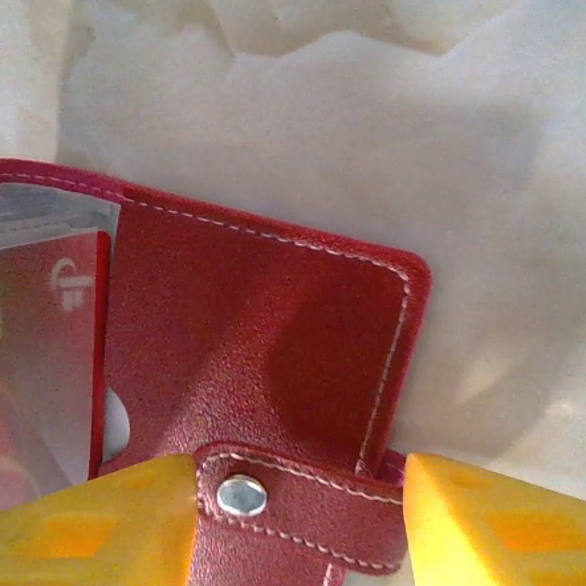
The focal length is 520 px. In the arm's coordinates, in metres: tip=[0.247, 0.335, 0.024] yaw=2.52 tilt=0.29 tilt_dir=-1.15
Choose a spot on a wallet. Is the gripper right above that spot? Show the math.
Wallet: pixel (260, 333)
Spot straight below the gripper: (308, 459)
Gap right in the image ≈ -0.011 m
Gap up in the image ≈ 0.023 m
Image right, in the arm's axes = (cos(yaw), sin(yaw)) = (cos(2.52), sin(2.52)) = (-0.813, 0.582)
Image up, in the arm's axes = (-sin(yaw), cos(yaw)) = (-0.582, -0.813)
Move = gap right · image right + gap up · image up = -0.011 · (-0.813, 0.582) + 0.023 · (-0.582, -0.813) = (-0.004, -0.025) m
New position = tip + move = (0.247, 0.335) + (-0.004, -0.025) = (0.243, 0.310) m
Length of the move = √((-0.004)² + (-0.025)²) = 0.025 m
Lined up (within 0.02 m)? 0.025 ≥ 0.02, so no
